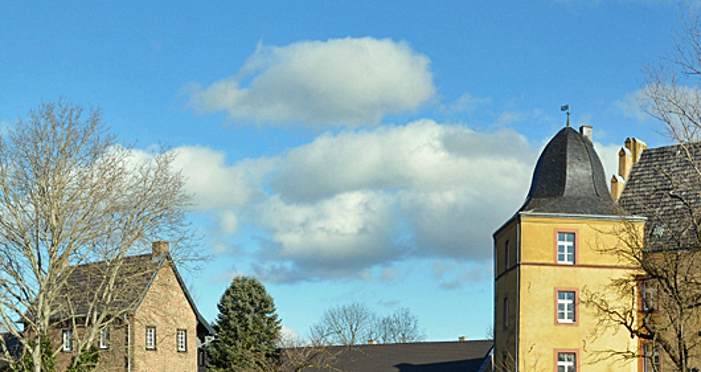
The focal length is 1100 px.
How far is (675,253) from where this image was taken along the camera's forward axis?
3347cm

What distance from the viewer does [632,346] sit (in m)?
42.0

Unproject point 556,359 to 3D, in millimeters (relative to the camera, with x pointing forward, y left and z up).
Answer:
(41169, -7835, -6636)

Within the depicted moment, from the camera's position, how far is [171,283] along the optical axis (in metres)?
52.6

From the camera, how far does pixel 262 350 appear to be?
5197cm

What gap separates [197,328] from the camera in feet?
180

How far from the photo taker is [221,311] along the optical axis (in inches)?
2098

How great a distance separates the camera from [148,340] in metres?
50.4

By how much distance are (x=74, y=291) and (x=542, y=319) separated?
21.4 meters

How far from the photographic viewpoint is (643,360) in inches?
1639

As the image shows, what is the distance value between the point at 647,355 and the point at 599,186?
285 inches

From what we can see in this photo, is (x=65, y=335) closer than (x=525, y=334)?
No

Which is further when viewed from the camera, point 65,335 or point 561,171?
point 65,335

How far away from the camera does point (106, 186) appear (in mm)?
43309

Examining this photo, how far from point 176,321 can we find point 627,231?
23903mm

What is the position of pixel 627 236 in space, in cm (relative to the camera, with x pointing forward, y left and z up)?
(3865, -998, -182)

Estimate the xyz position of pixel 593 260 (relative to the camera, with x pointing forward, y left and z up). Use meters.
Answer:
(42.08, -9.48, -2.91)

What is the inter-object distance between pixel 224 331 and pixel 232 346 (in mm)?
892

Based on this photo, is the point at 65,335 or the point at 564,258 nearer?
the point at 564,258

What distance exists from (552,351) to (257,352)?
52.0 ft

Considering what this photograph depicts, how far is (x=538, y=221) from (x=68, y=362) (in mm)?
22719
